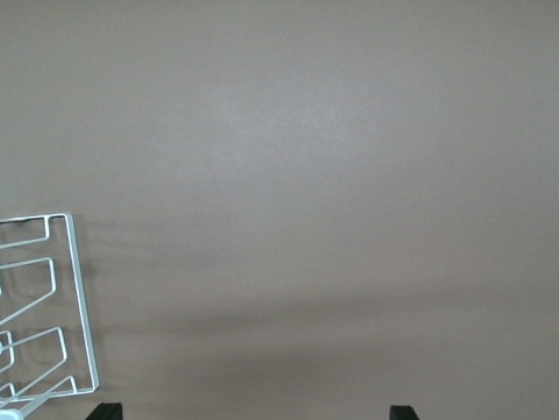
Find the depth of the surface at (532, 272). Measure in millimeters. 542 millimetres
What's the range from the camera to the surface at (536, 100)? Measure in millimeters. 535 millimetres
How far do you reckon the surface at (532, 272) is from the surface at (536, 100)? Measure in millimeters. 207 millimetres
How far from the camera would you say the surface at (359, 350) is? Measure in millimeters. 551 millimetres
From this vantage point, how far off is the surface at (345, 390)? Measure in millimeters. 553 millimetres
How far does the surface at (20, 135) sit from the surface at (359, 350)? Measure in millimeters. 490 millimetres
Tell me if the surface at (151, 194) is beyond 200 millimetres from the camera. yep
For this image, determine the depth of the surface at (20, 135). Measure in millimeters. 550 millimetres
